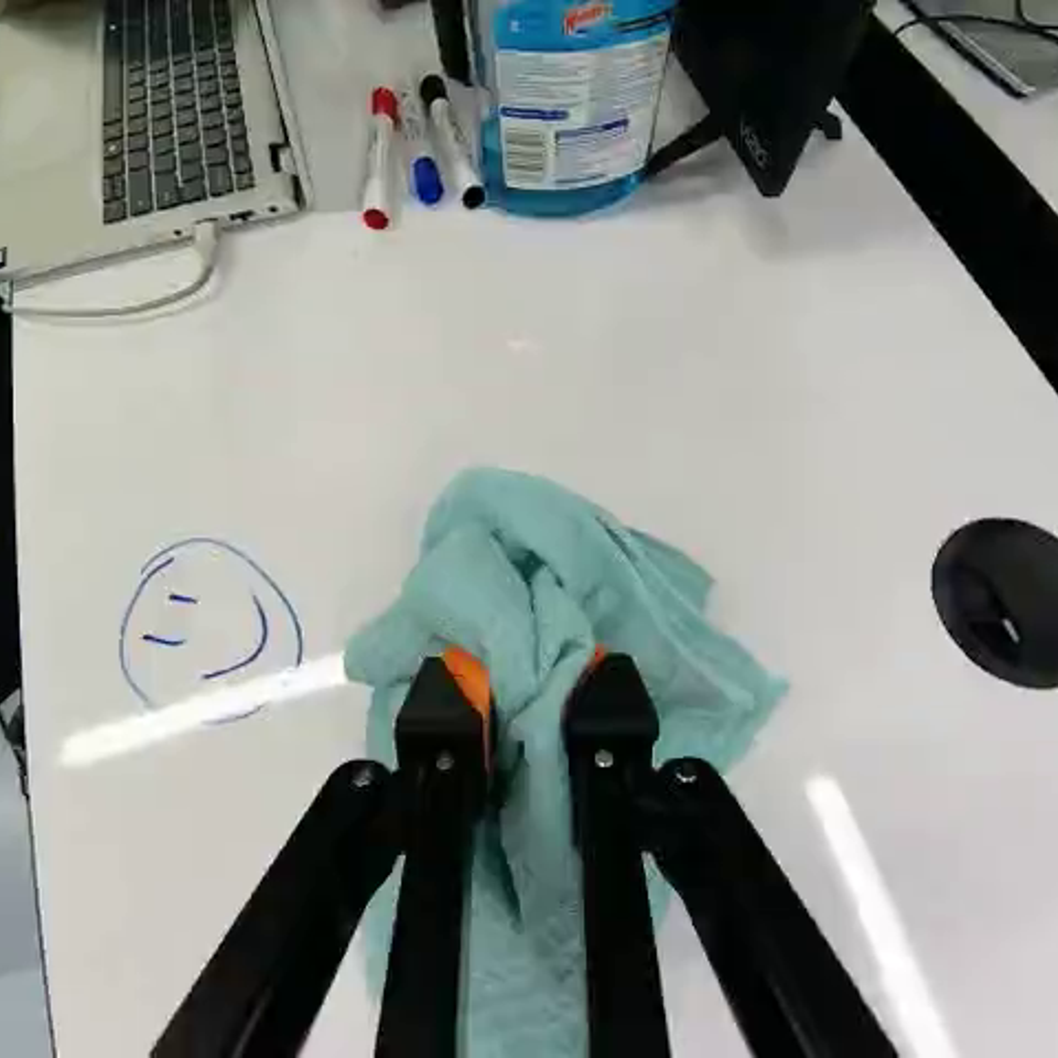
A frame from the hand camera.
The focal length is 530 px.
the doodle seen at (210, 631)_width: 8.1 centimeters
farther of the counter seen at (794, 417) and the green towel seen at (574, 565): the counter
the doodle seen at (210, 631) depth value: 26.7 centimeters
